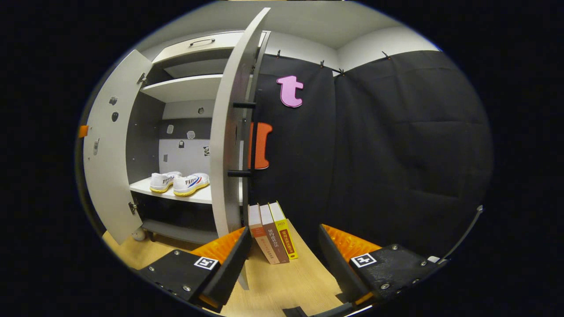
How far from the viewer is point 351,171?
797 mm

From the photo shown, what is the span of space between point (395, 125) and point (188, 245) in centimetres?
122.1

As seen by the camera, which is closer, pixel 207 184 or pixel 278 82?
pixel 207 184

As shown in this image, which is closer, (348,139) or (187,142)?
(187,142)

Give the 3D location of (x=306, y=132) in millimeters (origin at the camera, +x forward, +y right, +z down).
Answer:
(802, 140, -195)

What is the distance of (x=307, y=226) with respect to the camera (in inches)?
34.01

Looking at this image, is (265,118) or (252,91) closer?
(252,91)

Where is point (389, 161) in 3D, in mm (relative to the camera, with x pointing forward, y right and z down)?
(570, 545, -3)

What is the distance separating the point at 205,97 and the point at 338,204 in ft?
3.34

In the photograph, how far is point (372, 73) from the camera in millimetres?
611

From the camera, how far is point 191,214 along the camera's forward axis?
1.773 ft

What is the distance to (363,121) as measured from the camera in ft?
2.39

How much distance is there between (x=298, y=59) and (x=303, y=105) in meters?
0.47

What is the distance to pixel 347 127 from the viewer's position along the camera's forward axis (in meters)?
0.85

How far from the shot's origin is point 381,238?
511 millimetres

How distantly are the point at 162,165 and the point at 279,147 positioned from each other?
2.134ft

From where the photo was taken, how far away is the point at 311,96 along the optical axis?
803 mm
